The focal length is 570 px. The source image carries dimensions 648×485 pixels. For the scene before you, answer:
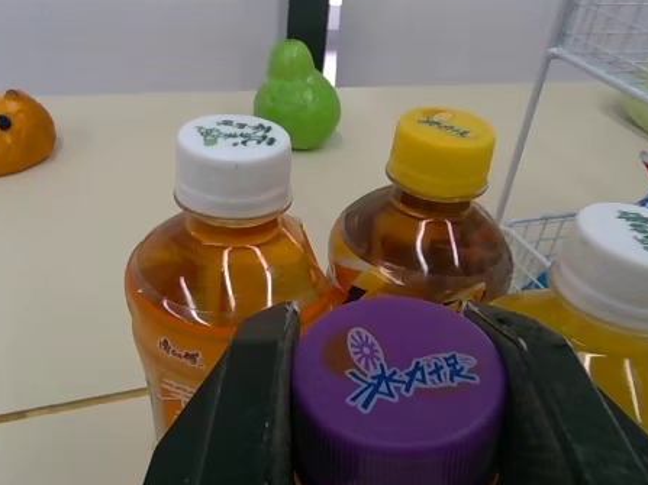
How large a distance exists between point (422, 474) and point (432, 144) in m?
0.11

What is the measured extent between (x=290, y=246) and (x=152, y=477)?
99 millimetres

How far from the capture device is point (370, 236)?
17.9 cm

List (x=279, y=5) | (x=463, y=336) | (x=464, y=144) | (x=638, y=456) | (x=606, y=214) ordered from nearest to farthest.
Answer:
(x=638, y=456), (x=463, y=336), (x=606, y=214), (x=464, y=144), (x=279, y=5)

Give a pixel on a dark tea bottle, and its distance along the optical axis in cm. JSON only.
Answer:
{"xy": [396, 382], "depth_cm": 7.6}

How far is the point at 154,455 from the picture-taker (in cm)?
6.4

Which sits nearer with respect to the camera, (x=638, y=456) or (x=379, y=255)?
(x=638, y=456)

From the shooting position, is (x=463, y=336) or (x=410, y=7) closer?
(x=463, y=336)

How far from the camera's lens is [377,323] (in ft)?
0.28

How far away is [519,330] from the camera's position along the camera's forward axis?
82 mm

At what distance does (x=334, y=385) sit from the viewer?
0.249 feet

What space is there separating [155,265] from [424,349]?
0.09 m

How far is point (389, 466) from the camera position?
0.07 meters

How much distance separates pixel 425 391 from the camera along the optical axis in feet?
0.24

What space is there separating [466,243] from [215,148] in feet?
0.27

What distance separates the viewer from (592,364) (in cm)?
12.5

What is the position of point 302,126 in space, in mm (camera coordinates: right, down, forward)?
(-18, -96, 481)

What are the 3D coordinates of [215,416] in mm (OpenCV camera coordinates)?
(-13, 20, 66)
